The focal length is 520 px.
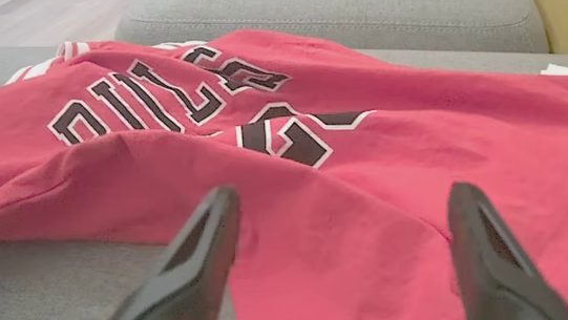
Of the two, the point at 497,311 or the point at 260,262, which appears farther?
the point at 260,262

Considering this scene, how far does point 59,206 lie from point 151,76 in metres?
0.116

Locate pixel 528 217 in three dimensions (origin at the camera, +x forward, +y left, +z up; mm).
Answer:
(228, -113, -27)

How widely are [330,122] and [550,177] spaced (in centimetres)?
11.9

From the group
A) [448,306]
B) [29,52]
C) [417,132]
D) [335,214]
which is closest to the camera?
[448,306]

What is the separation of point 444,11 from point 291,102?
0.359 metres

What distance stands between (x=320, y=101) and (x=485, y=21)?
36.5 cm

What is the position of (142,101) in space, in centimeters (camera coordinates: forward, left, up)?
(31.3, 8.2, 3.4)

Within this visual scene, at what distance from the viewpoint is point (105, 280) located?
9.37 inches

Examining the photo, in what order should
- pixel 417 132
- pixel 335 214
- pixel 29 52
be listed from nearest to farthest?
pixel 335 214 → pixel 417 132 → pixel 29 52

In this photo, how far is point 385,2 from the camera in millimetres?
616

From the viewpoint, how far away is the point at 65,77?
0.311m

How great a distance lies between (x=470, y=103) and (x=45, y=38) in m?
1.560

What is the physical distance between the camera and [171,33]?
65.1 cm

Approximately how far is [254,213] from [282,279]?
31 mm

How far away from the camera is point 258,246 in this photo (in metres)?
0.224

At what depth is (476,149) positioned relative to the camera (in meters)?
0.269

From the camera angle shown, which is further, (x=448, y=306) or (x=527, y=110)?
(x=527, y=110)

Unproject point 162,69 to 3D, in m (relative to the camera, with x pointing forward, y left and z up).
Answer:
(0.329, 0.075, 0.056)

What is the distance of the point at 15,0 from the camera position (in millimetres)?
1929

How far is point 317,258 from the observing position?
213 mm

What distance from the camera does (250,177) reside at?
22.0cm

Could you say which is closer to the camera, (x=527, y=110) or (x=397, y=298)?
(x=397, y=298)
